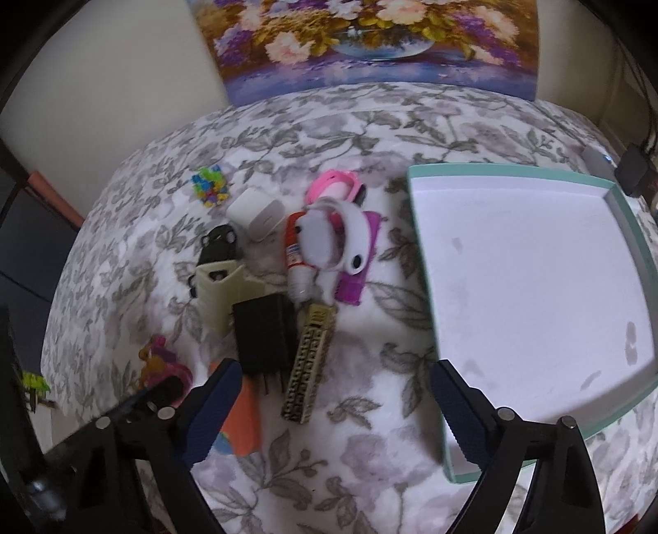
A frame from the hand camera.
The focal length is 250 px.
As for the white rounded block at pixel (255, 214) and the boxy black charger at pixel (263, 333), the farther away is the white rounded block.
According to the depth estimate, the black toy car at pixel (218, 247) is 20.8 centimeters from the camera.
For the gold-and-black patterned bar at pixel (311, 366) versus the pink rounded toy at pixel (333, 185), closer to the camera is the gold-and-black patterned bar.
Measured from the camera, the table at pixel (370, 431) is 14.8 centimeters away.
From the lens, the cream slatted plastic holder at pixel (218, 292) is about 15.7 centimeters away.
